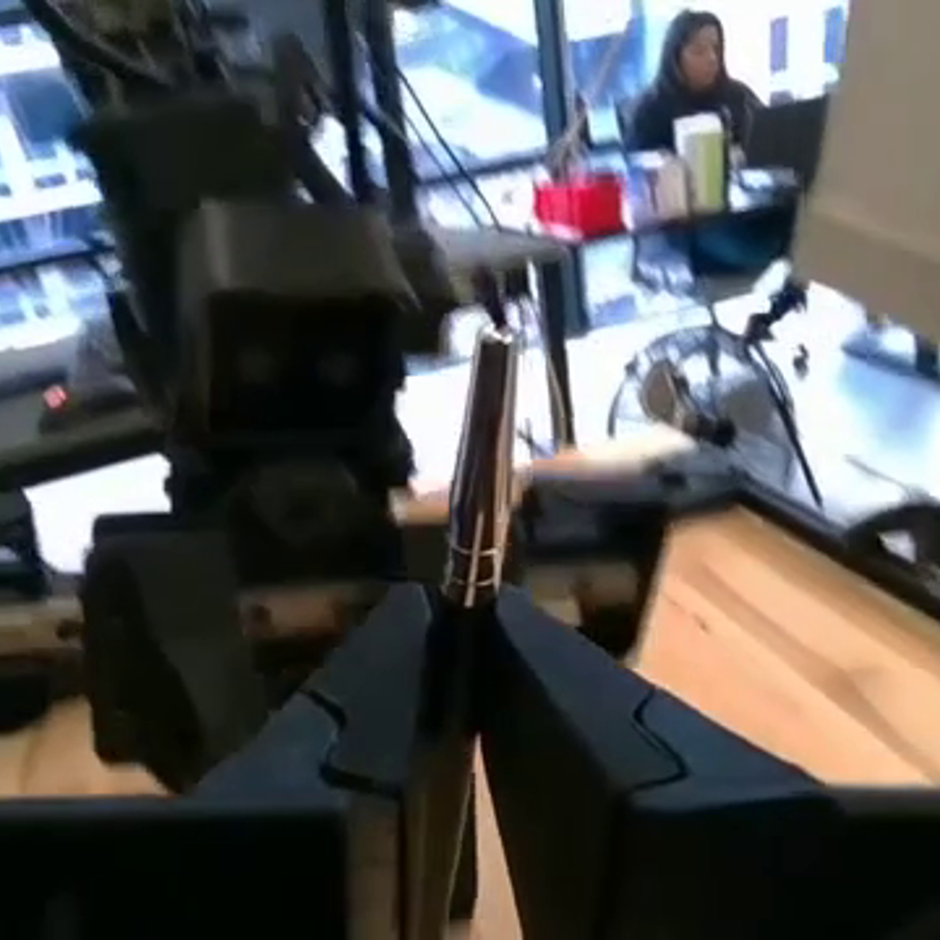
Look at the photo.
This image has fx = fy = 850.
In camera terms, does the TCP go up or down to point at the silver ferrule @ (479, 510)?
The gripper should go up.
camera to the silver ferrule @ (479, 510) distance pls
0.094 m from the camera.
